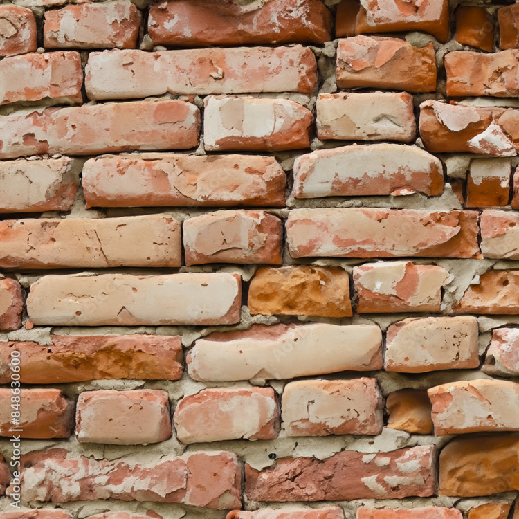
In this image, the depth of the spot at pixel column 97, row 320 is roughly 861 millimetres.
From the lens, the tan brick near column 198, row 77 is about 865 millimetres away.
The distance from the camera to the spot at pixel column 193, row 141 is 866 millimetres.
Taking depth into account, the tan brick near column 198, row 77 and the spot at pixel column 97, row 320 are 287 millimetres apart.
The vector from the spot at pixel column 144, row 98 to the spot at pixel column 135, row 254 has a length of 173 millimetres.
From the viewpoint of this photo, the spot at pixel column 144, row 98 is 873 millimetres away.
